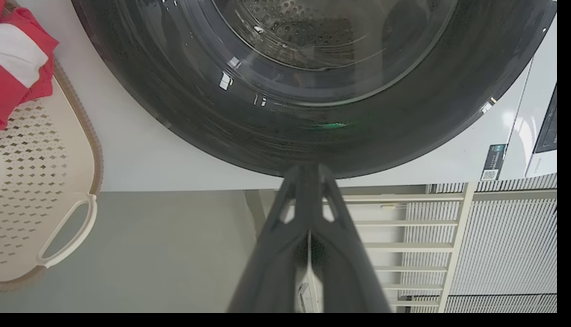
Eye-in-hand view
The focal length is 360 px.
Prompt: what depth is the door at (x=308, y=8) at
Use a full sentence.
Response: From where the picture was taken, the door at (x=308, y=8) is about 16.9 inches away.

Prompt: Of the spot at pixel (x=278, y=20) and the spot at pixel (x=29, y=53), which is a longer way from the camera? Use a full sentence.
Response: Of the spot at pixel (x=278, y=20) and the spot at pixel (x=29, y=53), the one sitting further away is the spot at pixel (x=278, y=20).

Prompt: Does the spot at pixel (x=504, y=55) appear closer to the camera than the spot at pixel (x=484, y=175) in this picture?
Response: yep

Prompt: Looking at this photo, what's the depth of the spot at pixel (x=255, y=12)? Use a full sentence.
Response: Looking through the camera, the spot at pixel (x=255, y=12) is about 17.4 inches away.

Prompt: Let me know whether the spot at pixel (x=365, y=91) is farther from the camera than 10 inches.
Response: yep

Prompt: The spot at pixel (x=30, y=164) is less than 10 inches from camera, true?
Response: nope

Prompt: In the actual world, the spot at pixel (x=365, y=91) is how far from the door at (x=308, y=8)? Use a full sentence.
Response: The segment joining the spot at pixel (x=365, y=91) and the door at (x=308, y=8) has a length of 4.9 inches.

